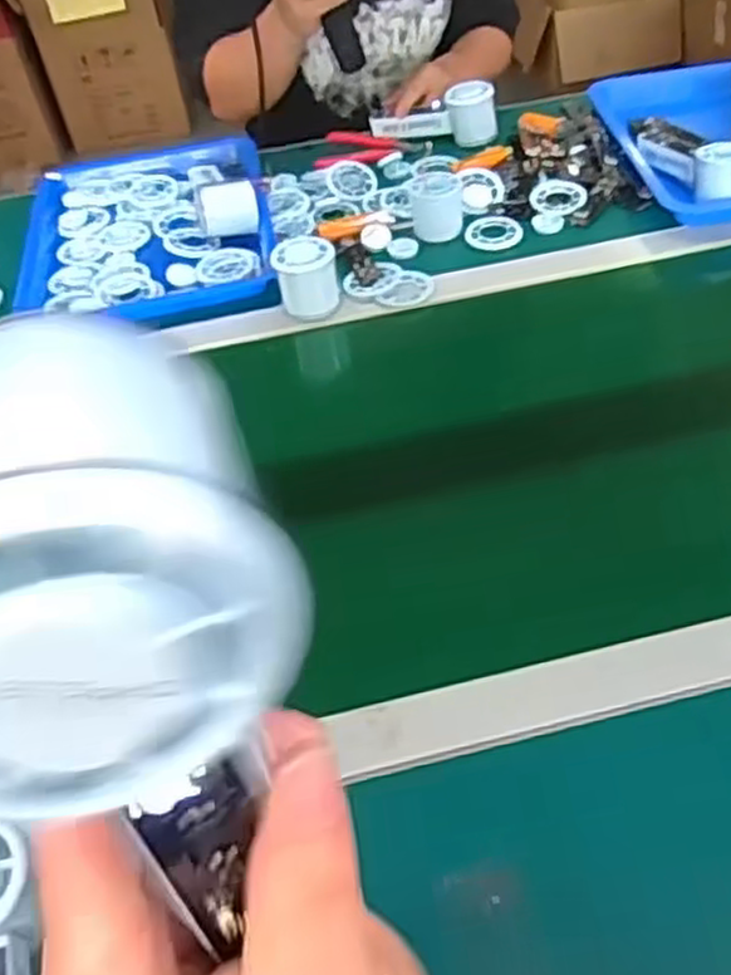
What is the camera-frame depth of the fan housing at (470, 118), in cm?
103.6
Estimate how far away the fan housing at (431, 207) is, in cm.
89.7
